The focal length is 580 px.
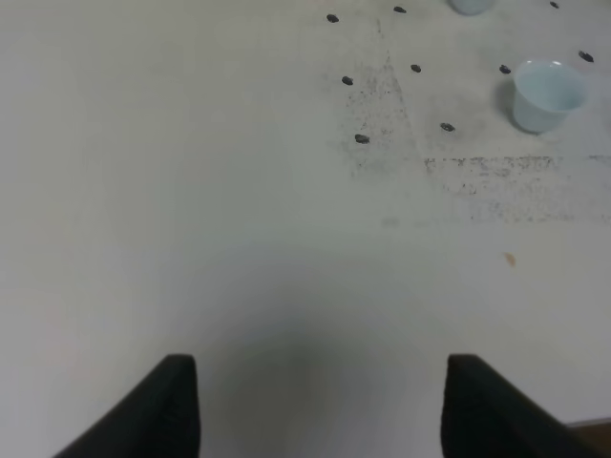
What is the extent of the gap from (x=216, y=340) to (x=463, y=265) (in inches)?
6.42

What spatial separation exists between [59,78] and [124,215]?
13.8 cm

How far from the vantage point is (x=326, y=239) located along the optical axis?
0.38m

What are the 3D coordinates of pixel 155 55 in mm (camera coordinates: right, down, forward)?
(-122, -139, 457)

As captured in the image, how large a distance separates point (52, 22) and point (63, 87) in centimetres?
7.6

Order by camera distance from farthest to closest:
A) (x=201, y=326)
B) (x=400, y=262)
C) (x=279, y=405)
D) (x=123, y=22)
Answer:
1. (x=123, y=22)
2. (x=400, y=262)
3. (x=201, y=326)
4. (x=279, y=405)

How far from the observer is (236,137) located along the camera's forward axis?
1.371ft

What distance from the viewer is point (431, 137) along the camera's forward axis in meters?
0.43

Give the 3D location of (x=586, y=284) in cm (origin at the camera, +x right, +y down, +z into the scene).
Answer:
(17.6, 3.3, 37.3)

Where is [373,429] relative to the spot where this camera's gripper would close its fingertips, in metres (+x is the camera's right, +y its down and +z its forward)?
(0.030, 0.076, 0.188)

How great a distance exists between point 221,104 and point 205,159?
0.05 metres

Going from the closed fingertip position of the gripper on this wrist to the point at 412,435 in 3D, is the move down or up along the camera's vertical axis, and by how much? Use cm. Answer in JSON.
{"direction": "down", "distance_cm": 7.9}

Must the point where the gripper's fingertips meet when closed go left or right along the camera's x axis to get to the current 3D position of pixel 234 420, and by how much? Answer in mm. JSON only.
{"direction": "left", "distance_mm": 44}

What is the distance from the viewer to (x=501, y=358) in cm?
34.1

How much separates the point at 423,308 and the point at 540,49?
0.911ft

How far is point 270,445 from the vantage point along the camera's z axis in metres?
0.30

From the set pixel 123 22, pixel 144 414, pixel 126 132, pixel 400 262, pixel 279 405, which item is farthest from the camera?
pixel 123 22

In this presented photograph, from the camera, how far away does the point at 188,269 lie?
355 mm

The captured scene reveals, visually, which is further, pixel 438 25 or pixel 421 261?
pixel 438 25

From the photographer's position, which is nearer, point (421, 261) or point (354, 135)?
point (421, 261)

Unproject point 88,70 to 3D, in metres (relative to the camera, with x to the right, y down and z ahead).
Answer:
(-0.168, -0.123, 0.442)

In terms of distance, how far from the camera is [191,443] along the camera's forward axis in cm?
11.5

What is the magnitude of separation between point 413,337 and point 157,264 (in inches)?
6.34

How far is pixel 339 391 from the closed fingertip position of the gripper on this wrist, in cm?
20.7

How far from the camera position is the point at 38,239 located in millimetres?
357

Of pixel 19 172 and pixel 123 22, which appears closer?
pixel 19 172

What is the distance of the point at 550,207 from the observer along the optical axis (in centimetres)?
40.5
